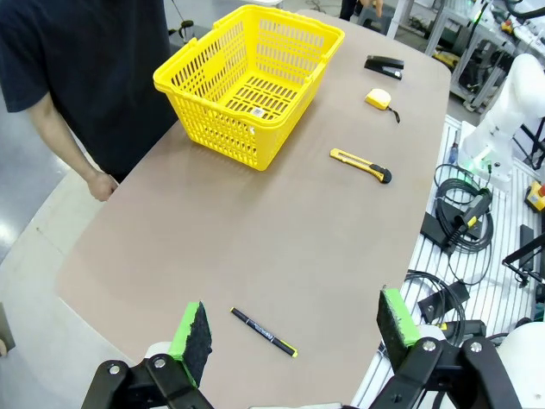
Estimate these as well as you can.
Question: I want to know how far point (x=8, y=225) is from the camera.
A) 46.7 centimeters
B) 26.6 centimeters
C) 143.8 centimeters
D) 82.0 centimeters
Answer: C) 143.8 centimeters

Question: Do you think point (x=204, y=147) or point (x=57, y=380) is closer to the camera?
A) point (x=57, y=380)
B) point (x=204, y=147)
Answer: B) point (x=204, y=147)

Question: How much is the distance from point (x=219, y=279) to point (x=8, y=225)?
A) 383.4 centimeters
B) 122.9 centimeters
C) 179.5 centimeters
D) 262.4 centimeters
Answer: C) 179.5 centimeters

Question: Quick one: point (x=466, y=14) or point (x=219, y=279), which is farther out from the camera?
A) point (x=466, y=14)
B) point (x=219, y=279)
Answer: A) point (x=466, y=14)

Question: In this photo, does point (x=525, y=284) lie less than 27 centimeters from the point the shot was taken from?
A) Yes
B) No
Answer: B) No

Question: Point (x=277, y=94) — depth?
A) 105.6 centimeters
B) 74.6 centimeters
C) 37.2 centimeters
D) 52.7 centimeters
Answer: B) 74.6 centimeters

